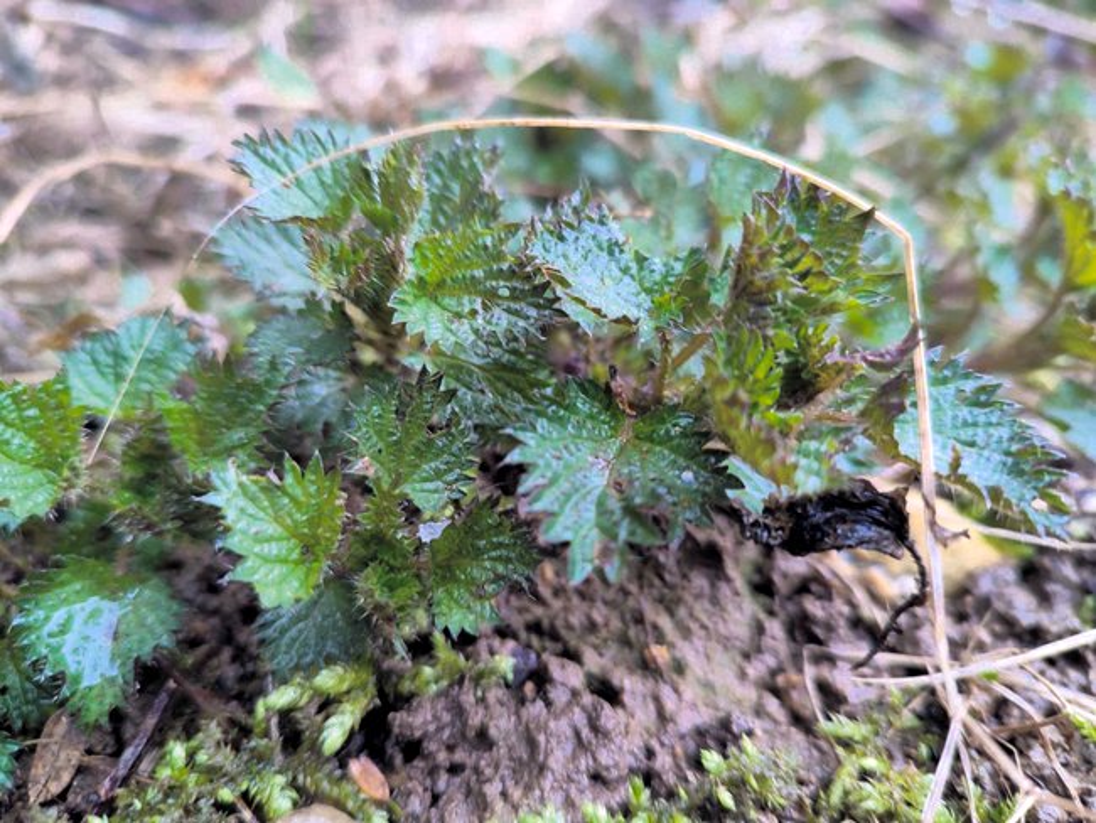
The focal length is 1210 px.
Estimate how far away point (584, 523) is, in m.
0.170
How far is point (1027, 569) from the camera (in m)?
0.220
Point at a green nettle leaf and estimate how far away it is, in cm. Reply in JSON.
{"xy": [612, 473], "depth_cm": 17.7}
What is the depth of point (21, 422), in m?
0.186
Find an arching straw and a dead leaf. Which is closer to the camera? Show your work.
Arching straw: pixel (761, 157), depth ≈ 20.4 cm
Dead leaf: pixel (54, 759), depth ≈ 18.2 cm
Comparison: 18.2 < 20.4
Closer: dead leaf
